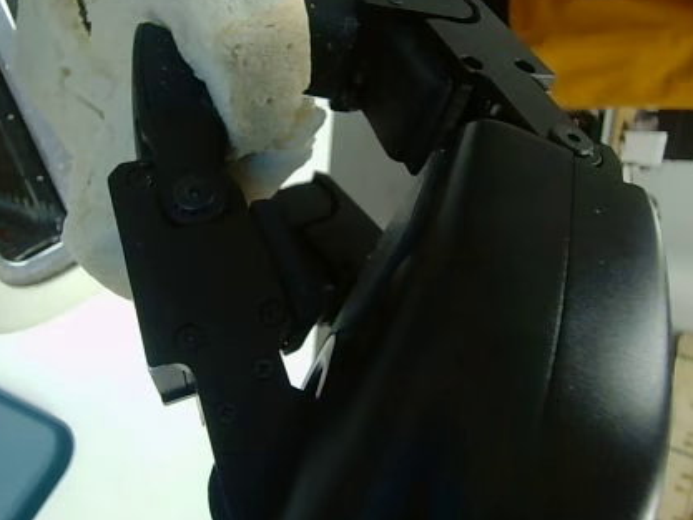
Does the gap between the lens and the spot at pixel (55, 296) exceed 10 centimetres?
Yep
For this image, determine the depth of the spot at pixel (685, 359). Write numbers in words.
Three hundred seventeen centimetres
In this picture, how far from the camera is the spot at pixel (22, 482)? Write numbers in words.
Thirty-seven centimetres
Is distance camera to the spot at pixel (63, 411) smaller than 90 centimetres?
Yep
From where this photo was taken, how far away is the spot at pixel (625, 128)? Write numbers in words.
Three hundred eighteen centimetres
